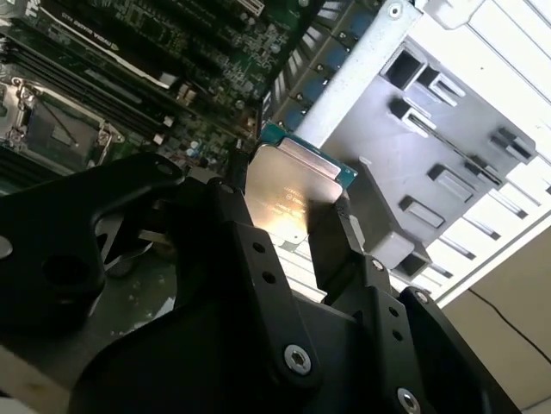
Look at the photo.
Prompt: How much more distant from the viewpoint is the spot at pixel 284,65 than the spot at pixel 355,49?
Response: 0.139 metres.

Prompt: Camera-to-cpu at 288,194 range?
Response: 0.148 metres.

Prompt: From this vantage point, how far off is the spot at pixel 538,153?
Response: 0.341 metres.

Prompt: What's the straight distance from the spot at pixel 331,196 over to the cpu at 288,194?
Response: 0.019 metres.

